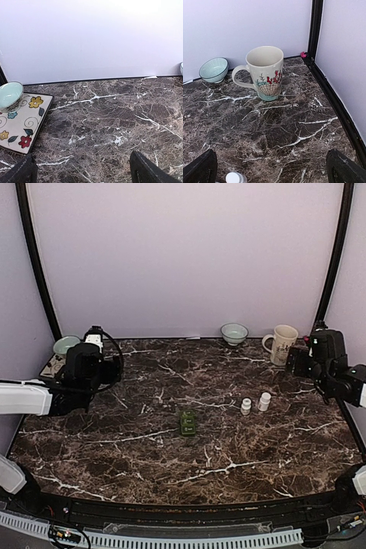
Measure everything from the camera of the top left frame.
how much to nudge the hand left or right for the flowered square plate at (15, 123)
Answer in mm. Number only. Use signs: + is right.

-198

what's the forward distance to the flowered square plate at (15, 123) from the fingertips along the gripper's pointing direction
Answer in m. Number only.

0.217

